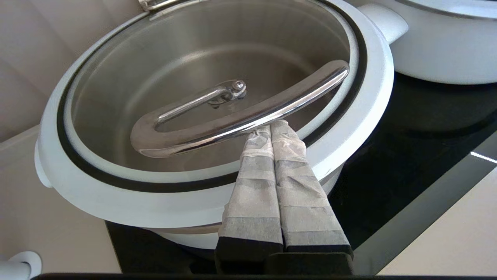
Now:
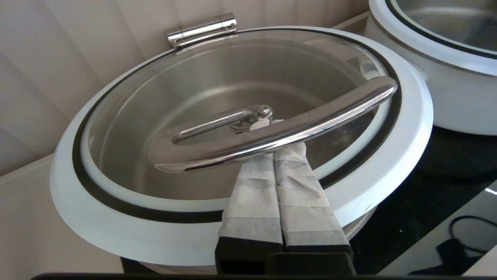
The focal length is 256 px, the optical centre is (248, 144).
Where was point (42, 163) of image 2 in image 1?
[19, 138]
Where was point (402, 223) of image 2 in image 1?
[386, 176]
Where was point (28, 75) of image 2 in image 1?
out of view
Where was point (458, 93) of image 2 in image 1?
[441, 41]
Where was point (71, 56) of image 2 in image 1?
[36, 23]
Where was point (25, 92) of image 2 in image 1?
out of view
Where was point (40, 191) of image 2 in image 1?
[21, 168]
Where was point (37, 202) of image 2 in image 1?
[19, 178]
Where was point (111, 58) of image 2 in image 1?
[80, 25]
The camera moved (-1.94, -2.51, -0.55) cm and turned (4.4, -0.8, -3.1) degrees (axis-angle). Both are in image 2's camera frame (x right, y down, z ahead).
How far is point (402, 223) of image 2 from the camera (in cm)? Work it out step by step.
In image 1: (386, 176)
Lens distortion: small
Without the rotation = (386, 176) rotated by (-4.4, 0.8, 3.1) degrees = (390, 204)
Shift in y = 204 − 223 = -19 px
Pixels from centre = 204 − 144 = 60 px
Depth = (focal length × move down − pixels from centre × move ahead) ÷ shift = (256 × (-2.51) − 60 × (-0.55)) ÷ (-19) = (-642.56 − (-33)) ÷ (-19) = -609.56 ÷ (-19) = 32.1 cm
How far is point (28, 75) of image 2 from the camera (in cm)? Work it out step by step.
In image 1: out of view, so can't triangulate
Depth ≈ 36.2 cm
